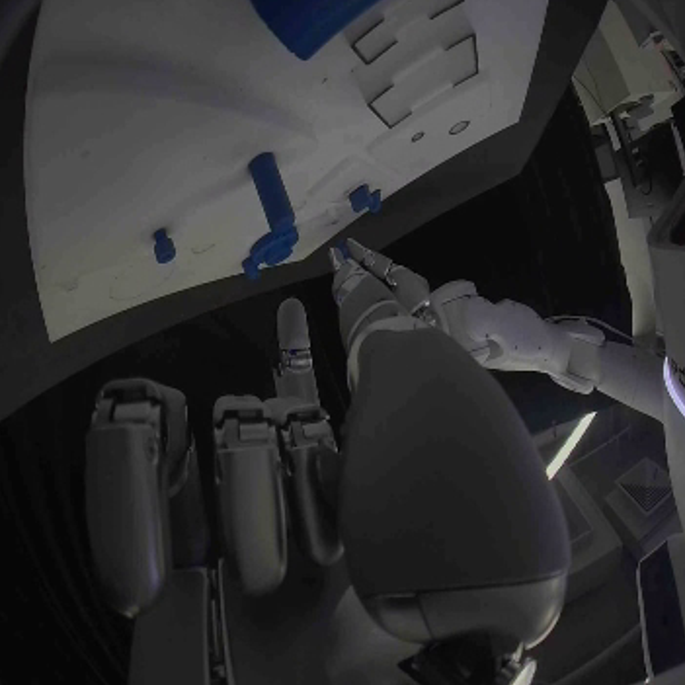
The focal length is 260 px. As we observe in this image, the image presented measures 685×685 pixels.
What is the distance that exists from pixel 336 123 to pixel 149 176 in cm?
12.1

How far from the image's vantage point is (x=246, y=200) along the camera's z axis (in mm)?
176

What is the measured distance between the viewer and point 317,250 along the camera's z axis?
1.563 ft

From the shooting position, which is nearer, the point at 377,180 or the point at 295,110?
the point at 295,110

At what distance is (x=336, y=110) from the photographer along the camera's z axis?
148mm

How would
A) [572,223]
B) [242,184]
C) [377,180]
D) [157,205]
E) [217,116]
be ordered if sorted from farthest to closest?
1. [572,223]
2. [377,180]
3. [242,184]
4. [157,205]
5. [217,116]

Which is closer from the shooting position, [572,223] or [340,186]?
[340,186]

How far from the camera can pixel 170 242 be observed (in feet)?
0.459

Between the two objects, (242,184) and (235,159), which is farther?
(242,184)

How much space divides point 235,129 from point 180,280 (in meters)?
0.188

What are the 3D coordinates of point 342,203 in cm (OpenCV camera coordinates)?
(-0.1, -13.3, 30.0)

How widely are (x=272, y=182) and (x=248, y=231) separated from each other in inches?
4.62

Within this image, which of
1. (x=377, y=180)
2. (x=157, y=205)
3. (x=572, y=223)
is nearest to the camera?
(x=157, y=205)

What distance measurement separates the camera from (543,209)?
41.65 inches

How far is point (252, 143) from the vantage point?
12.3 centimetres

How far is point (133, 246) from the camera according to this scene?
130 millimetres

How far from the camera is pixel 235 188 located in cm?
15.0

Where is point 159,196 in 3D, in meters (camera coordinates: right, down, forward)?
(-0.097, -0.064, 0.112)

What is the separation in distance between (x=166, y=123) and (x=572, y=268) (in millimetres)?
1578

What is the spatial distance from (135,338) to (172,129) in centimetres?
33.4

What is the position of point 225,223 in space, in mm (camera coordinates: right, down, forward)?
(-94, -78, 194)

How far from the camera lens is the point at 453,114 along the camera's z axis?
0.613 ft

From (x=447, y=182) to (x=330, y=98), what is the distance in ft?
1.210
